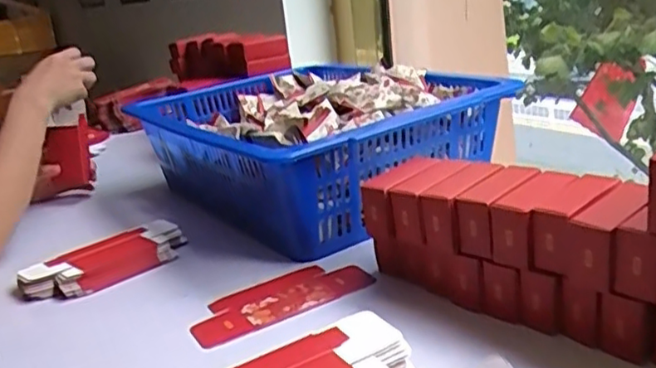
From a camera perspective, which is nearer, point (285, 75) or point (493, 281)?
point (493, 281)

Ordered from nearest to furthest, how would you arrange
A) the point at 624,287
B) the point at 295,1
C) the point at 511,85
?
the point at 624,287, the point at 511,85, the point at 295,1

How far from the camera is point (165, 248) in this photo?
0.669 meters

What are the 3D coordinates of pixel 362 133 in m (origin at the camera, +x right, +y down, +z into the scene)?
(0.035, -0.051, 0.634)

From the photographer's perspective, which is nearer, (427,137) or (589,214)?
(589,214)

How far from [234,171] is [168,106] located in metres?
0.316

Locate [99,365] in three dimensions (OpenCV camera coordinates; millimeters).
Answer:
(-271, 216, 747)

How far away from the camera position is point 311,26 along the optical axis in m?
1.871

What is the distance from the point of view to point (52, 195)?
2.728 ft

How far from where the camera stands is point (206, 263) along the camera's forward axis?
0.692m

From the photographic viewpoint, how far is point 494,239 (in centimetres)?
50.0

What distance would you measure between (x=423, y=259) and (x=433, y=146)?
0.203 meters

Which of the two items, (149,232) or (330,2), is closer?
(149,232)

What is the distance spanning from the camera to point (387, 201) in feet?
1.812

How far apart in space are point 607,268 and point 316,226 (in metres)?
0.284

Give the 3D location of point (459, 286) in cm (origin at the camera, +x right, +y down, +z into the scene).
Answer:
(11.1, 8.7, 53.4)

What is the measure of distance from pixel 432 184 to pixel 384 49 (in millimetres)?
1386

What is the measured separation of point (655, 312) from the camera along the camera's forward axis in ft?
1.402

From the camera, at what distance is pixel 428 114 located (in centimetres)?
69.0

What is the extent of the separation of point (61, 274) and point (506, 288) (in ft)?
1.337

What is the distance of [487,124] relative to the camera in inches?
30.16

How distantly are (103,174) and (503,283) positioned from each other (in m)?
0.787

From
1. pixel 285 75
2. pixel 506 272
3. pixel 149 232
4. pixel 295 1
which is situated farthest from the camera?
pixel 295 1
